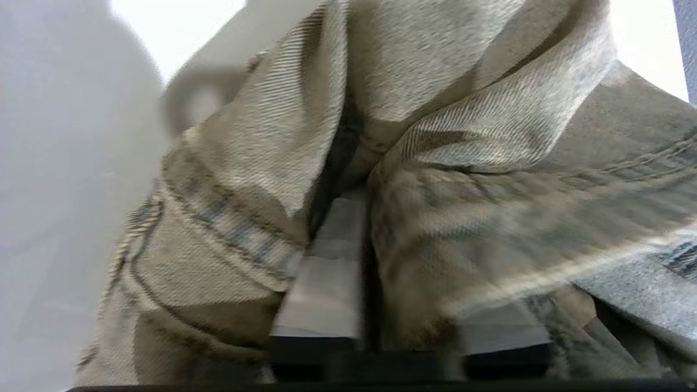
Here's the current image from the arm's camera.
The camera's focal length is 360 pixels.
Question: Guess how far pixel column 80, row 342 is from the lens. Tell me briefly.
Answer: Depth: 238 mm.

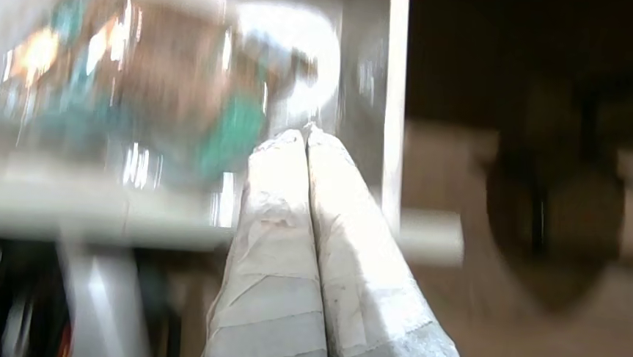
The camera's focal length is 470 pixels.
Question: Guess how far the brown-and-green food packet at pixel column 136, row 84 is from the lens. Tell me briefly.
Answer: Depth: 290 mm.

